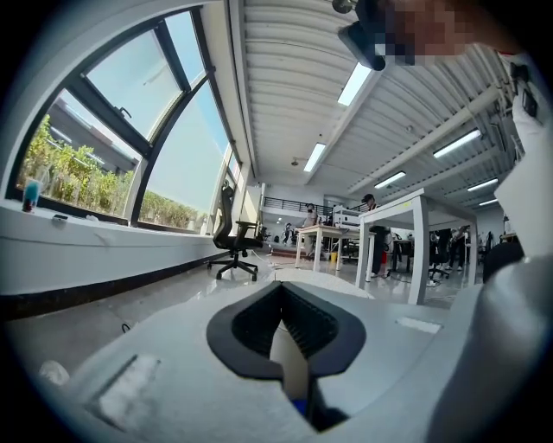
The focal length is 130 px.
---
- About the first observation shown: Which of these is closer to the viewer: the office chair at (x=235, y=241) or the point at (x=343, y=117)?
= office chair at (x=235, y=241)
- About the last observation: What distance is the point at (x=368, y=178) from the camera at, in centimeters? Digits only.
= 366
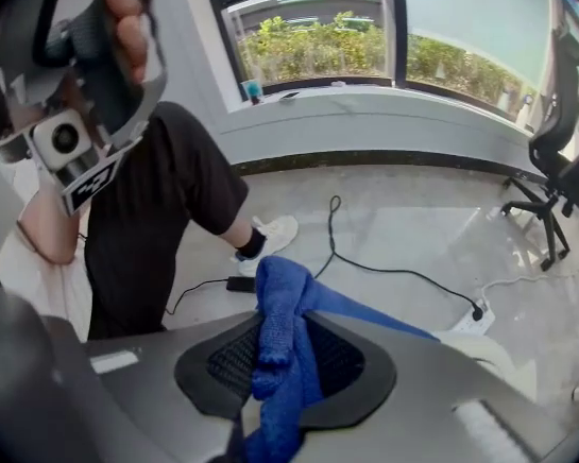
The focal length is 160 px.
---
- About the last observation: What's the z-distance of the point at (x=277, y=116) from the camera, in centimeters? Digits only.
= 68
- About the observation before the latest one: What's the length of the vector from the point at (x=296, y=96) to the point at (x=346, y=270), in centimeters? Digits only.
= 339
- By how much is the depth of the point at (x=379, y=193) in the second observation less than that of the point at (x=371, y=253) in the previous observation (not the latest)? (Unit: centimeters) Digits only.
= 95
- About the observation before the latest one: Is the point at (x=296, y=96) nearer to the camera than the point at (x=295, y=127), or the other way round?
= point at (x=296, y=96)
